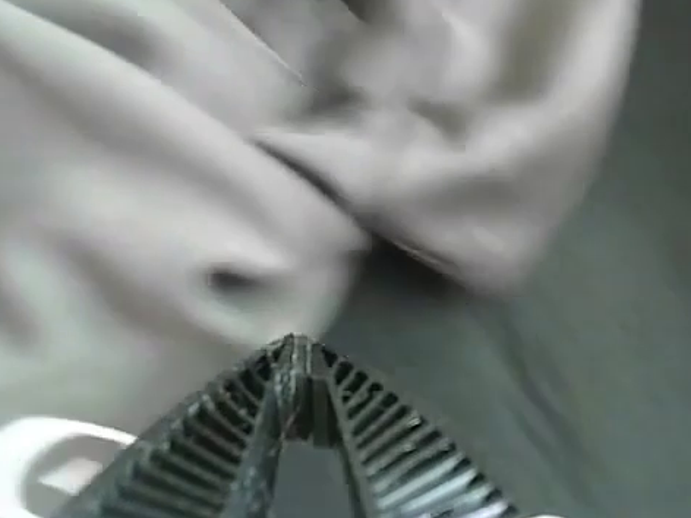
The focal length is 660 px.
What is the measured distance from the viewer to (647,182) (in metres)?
0.21

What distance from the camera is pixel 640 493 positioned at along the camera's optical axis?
0.19 meters

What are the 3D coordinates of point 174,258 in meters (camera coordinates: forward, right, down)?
(0.147, -0.038, 0.000)

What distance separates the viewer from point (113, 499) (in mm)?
81

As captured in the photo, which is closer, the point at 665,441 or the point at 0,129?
the point at 0,129

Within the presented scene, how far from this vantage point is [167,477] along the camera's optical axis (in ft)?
0.28

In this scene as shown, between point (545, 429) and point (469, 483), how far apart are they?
0.369 feet

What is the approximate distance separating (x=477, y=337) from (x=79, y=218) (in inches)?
4.42

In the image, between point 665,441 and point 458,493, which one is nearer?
point 458,493

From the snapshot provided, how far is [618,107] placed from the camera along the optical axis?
0.706ft

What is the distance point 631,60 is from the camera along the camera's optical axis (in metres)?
0.22

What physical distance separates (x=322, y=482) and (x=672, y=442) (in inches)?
3.95

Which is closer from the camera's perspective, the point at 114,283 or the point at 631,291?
the point at 114,283

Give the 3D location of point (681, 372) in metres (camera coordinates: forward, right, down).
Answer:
(0.197, 0.098, 0.033)

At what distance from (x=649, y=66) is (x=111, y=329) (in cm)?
18.6

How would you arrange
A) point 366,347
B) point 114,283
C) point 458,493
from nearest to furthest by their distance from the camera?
point 458,493 → point 114,283 → point 366,347

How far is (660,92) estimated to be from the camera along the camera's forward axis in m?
0.22

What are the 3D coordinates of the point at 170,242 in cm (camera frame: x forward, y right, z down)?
(14.7, -3.9, -0.4)

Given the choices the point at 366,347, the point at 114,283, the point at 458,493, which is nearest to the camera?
the point at 458,493

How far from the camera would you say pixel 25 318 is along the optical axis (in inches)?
5.85

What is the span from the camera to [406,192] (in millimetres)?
157

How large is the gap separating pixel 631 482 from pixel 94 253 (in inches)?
6.11
